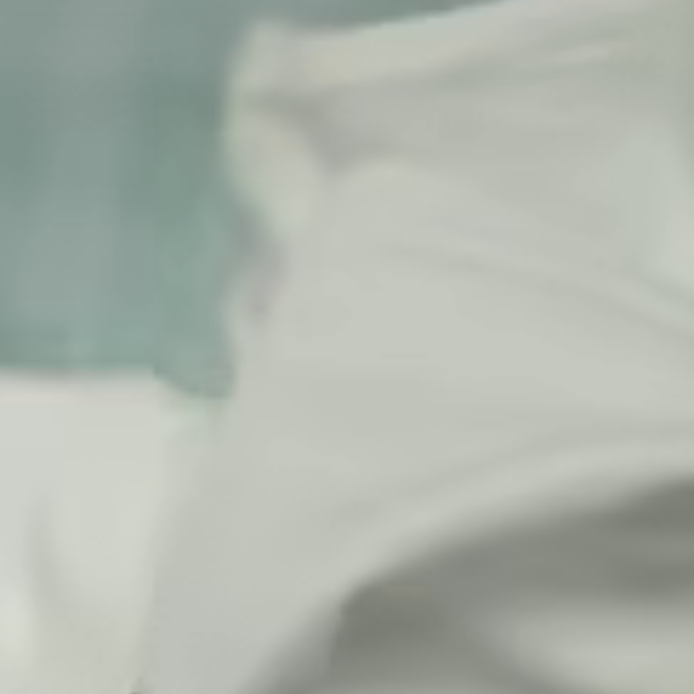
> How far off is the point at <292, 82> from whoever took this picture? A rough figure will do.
Looking through the camera, the point at <292, 82> is about 44 cm away.
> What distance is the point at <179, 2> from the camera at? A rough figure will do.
The camera's distance to the point at <179, 2> comes out to 45 cm.
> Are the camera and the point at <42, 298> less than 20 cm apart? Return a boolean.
false
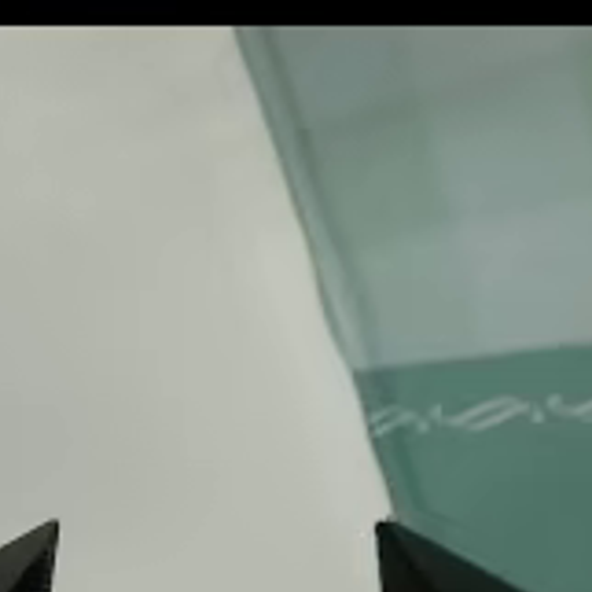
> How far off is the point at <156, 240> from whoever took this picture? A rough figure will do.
Looking through the camera, the point at <156, 240> is about 31 cm away.
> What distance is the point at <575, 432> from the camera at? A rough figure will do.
The camera's distance to the point at <575, 432> comes out to 26 cm.
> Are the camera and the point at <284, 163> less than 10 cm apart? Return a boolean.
false
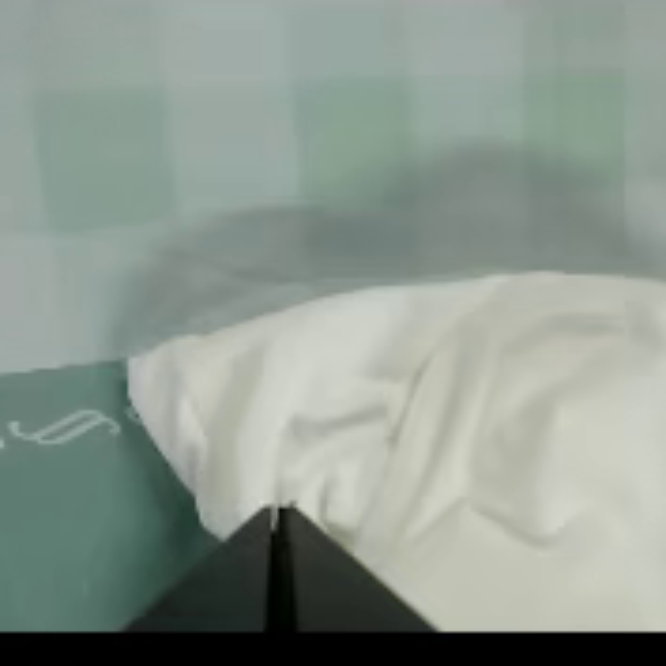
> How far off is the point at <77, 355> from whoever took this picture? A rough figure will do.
Looking through the camera, the point at <77, 355> is about 28 cm away.
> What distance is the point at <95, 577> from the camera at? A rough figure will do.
The camera's distance to the point at <95, 577> comes out to 28 cm.
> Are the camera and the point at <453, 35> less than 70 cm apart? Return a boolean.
true
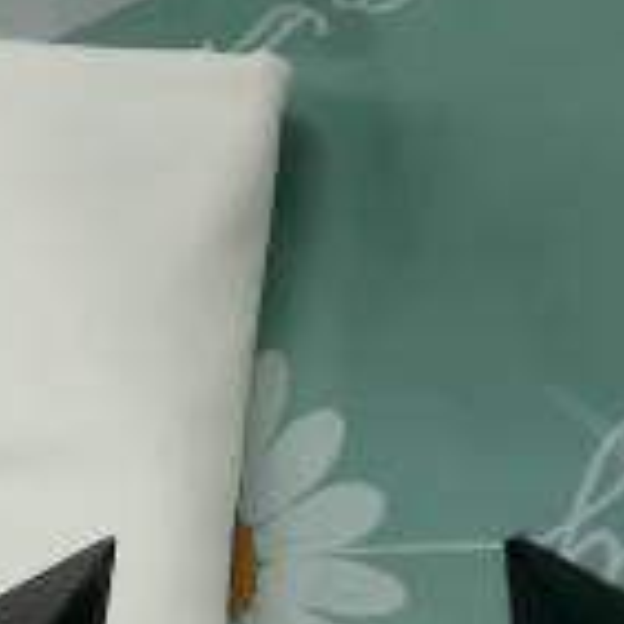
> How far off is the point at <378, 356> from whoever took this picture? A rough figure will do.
Looking through the camera, the point at <378, 356> is about 23 cm away.
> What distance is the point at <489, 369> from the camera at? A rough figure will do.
The camera's distance to the point at <489, 369> comes out to 21 cm.
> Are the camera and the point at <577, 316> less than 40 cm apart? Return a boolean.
true
